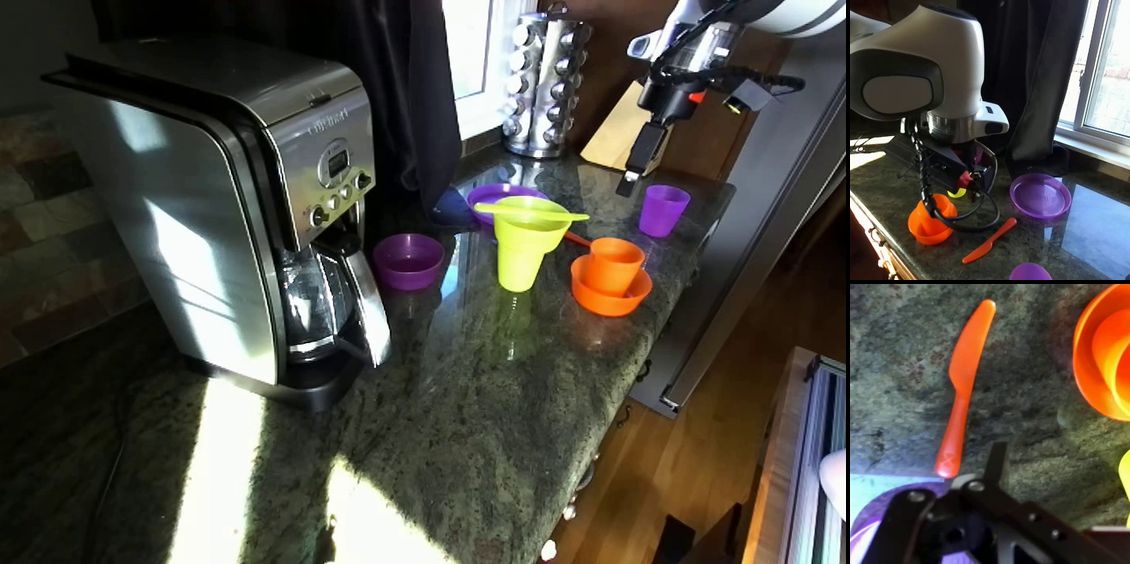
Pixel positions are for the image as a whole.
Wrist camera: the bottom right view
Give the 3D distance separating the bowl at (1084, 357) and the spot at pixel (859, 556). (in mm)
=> Roughly 313 millimetres.
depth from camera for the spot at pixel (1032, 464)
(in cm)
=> Roughly 34.1 centimetres.
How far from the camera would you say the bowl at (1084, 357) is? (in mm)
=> Roughly 264 millimetres.
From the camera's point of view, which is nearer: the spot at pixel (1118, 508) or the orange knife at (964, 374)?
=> The orange knife at (964, 374).
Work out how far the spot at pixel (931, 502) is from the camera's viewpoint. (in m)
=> Roughly 0.109 metres.
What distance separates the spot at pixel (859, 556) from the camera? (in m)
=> Roughly 0.381 metres.
